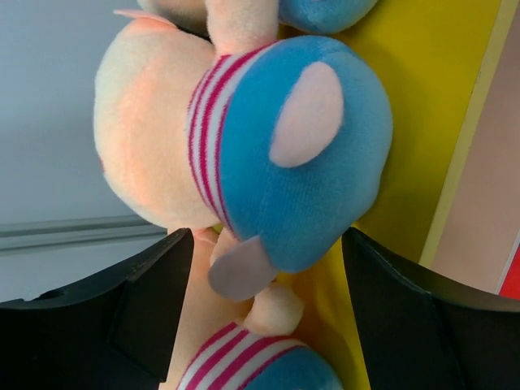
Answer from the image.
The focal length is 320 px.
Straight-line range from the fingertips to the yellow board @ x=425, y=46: 4 inches.
